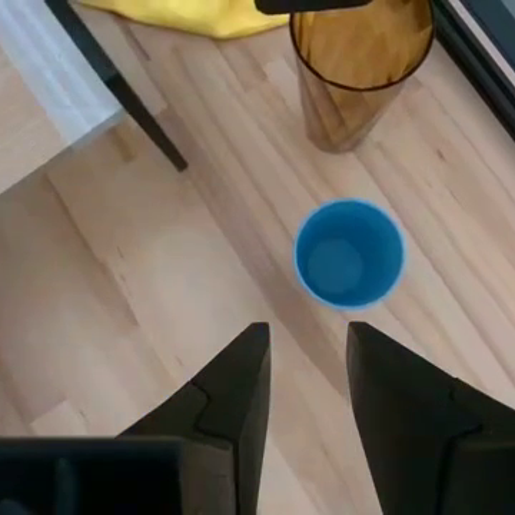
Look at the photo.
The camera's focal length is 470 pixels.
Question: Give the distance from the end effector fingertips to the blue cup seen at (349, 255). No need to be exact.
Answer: 33 centimetres

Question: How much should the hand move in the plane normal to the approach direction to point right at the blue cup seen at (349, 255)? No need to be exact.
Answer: right by 6 centimetres; down by 9 centimetres

